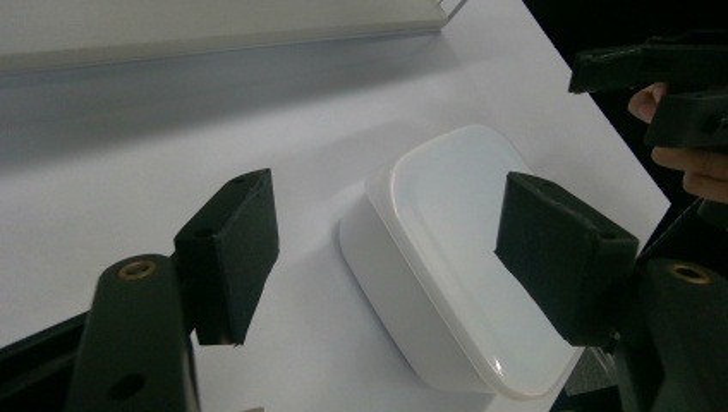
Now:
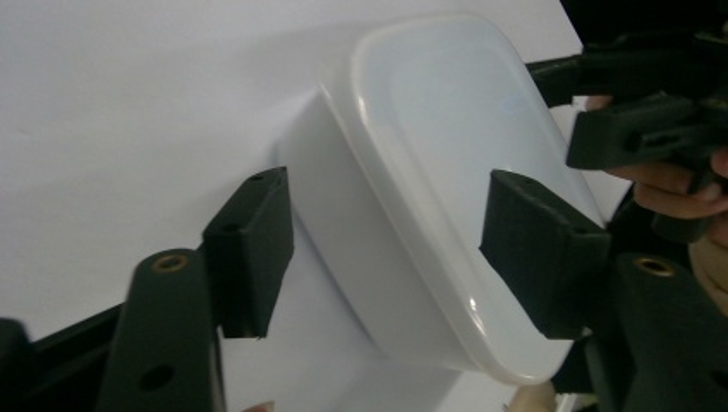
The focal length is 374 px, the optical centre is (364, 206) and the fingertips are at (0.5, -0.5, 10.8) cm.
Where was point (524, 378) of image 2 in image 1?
[528, 395]
